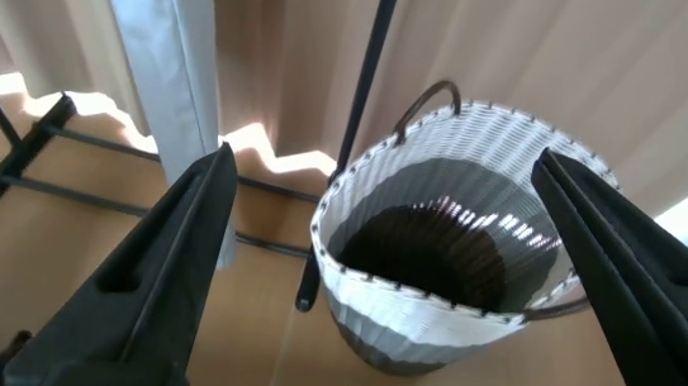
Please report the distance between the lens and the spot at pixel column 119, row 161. 1023 mm
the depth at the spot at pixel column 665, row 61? 741 mm
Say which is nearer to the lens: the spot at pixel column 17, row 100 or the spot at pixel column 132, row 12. the spot at pixel column 132, row 12
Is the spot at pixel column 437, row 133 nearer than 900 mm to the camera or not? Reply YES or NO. YES
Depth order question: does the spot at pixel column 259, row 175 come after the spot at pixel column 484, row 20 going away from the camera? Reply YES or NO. YES
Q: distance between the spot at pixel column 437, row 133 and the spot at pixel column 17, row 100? 1070 mm
